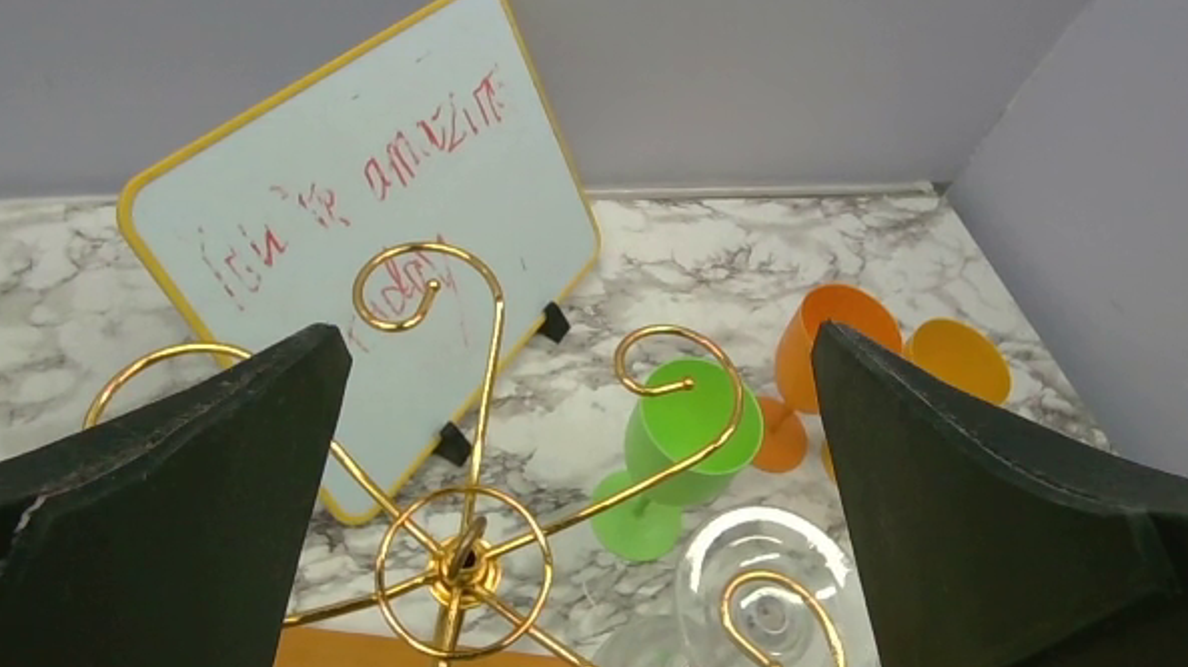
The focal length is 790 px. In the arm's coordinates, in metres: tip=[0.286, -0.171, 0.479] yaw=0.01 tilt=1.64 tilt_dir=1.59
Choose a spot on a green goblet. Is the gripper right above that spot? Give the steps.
Green goblet: at (670, 427)
Where the gripper would land: (482, 608)
Gap right in the image ≈ 0.129 m
Gap up in the image ≈ 0.188 m
Image right, in the arm's axes = (cos(yaw), sin(yaw)) = (cos(0.01), sin(0.01)) = (1.000, 0.010)
Image up, in the arm's axes = (-sin(yaw), cos(yaw)) = (-0.010, 1.000)
Move = gap right × image right + gap up × image up = 0.129 × (1.000, 0.010) + 0.188 × (-0.010, 1.000) = (0.127, 0.189) m
Goal = tip + move = (0.286, -0.171) + (0.127, 0.189) = (0.413, 0.018) m
Distance to move = √(0.127² + 0.189²) = 0.228 m
Lined up (within 0.02 m)? 0.228 ≥ 0.02, so no
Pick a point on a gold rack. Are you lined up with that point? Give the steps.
Gold rack: at (463, 563)
Where the gripper would land: (482, 608)
Gap right in the image ≈ -0.008 m
Gap up in the image ≈ 0.011 m
Image right, in the arm's axes = (cos(yaw), sin(yaw)) = (cos(0.01), sin(0.01)) = (1.000, 0.010)
Image up, in the arm's axes = (-sin(yaw), cos(yaw)) = (-0.010, 1.000)
Move = gap right × image right + gap up × image up = -0.008 × (1.000, 0.010) + 0.011 × (-0.010, 1.000) = (-0.008, 0.011) m
Goal = tip + move = (0.286, -0.171) + (-0.008, 0.011) = (0.278, -0.160) m
Distance to move = √((-0.008)² + 0.011²) = 0.014 m
Lined up (within 0.02 m)? 0.014 < 0.02, so yes
